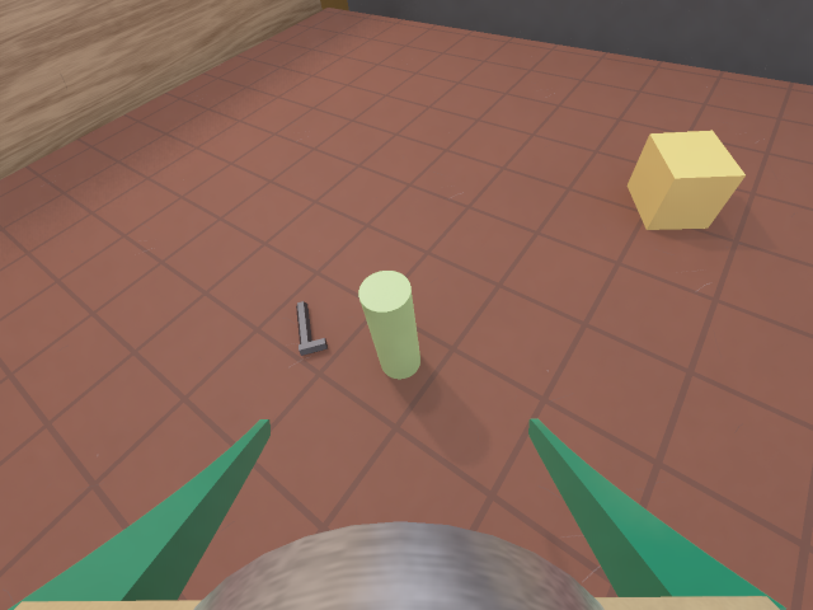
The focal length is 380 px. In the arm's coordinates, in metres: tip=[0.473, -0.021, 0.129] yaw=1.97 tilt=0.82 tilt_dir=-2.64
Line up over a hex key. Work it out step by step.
Hex key: at (305, 332)
Going straight down, the gripper lands at: (416, 477)
Error right in the image: about -0.069 m
Error up in the image: about 0.087 m
Image right, in the arm's axes = (cos(yaw), sin(yaw)) = (cos(1.97), sin(1.97)) = (-0.389, 0.921)
Image up, in the arm's axes = (-sin(yaw), cos(yaw)) = (-0.921, -0.389)
Move = error right * image right + error up * image up = -0.069 * (-0.389, 0.921) + 0.087 * (-0.921, -0.389) = (-0.053, -0.097) m
Goal = tip + move = (0.473, -0.021) + (-0.053, -0.097) = (0.420, -0.118) m
Length of the move = sqrt((-0.053)^2 + (-0.097)^2) = 0.111 m
Lined up before moving (within 0.02 m)? 0.111 >= 0.02, so no
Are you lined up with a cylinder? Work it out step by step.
Cylinder: at (391, 322)
Going straight down, the gripper lands at: (416, 477)
Error right in the image: about -0.006 m
Error up in the image: about 0.055 m
Image right, in the arm's axes = (cos(yaw), sin(yaw)) = (cos(1.97), sin(1.97)) = (-0.389, 0.921)
Image up, in the arm's axes = (-sin(yaw), cos(yaw)) = (-0.921, -0.389)
Move = error right * image right + error up * image up = -0.006 * (-0.389, 0.921) + 0.055 * (-0.921, -0.389) = (-0.048, -0.027) m
Goal = tip + move = (0.473, -0.021) + (-0.048, -0.027) = (0.425, -0.048) m
Length of the move = sqrt((-0.048)^2 + (-0.027)^2) = 0.055 m
Lined up (within 0.02 m)? 0.055 >= 0.02, so no
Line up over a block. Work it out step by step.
Block: at (682, 179)
Going straight down, the gripper lands at: (416, 477)
Error right in the image: about 0.175 m
Error up in the image: about 0.163 m
Image right, in the arm's axes = (cos(yaw), sin(yaw)) = (cos(1.97), sin(1.97)) = (-0.389, 0.921)
Image up, in the arm's axes = (-sin(yaw), cos(yaw)) = (-0.921, -0.389)
Move = error right * image right + error up * image up = 0.175 * (-0.389, 0.921) + 0.163 * (-0.921, -0.389) = (-0.218, 0.098) m
Goal = tip + move = (0.473, -0.021) + (-0.218, 0.098) = (0.255, 0.077) m
Length of the move = sqrt((-0.218)^2 + 0.098^2) = 0.239 m
Lined up before moving (within 0.02 m)? 0.239 >= 0.02, so no
